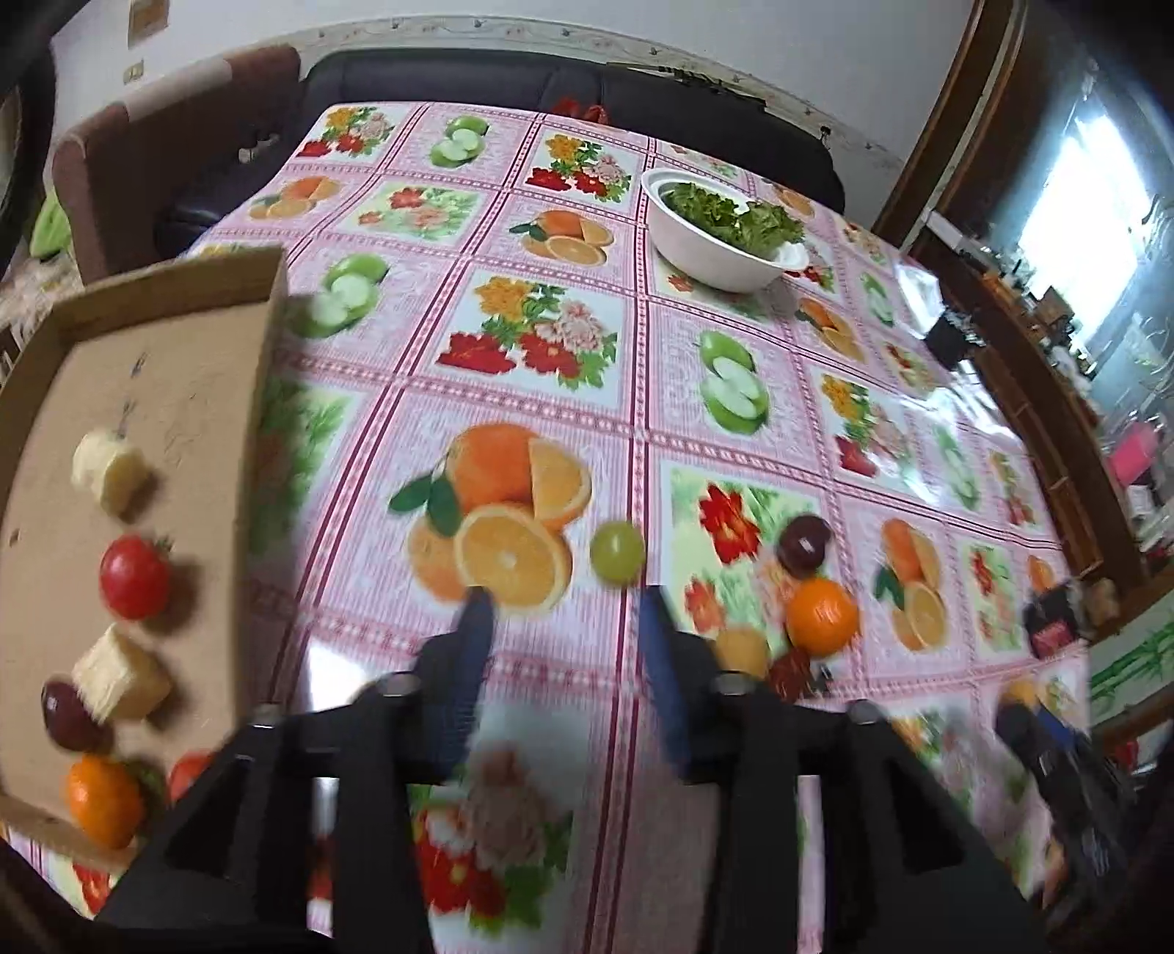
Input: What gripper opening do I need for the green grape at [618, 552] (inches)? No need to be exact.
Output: 1 inch
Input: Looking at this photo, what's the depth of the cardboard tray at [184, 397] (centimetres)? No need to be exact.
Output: 17 centimetres
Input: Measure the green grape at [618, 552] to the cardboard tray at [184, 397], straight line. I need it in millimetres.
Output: 228 millimetres
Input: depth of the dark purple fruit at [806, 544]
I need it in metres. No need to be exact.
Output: 0.19 metres
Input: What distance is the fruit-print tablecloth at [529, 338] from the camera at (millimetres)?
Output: 245 millimetres
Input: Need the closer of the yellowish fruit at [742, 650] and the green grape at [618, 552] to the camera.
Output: the yellowish fruit
